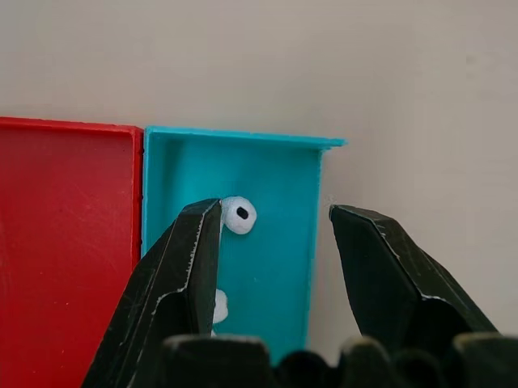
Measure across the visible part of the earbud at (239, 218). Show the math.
Actual size: about 1.6 cm
Endpoints: (239, 196), (239, 234)
Size in pixels = 234 - 196 = 38 px
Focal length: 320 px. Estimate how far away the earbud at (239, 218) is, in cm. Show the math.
Distance = focal length * actual size / size in pixels = 320 * 1.6 / 38 = 13.5 cm
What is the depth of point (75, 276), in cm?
13.5
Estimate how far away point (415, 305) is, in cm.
6.0
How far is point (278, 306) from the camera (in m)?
0.145
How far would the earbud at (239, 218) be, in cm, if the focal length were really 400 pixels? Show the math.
Distance = focal length * actual size / size in pixels = 400 * 1.6 / 38 = 16.8 cm
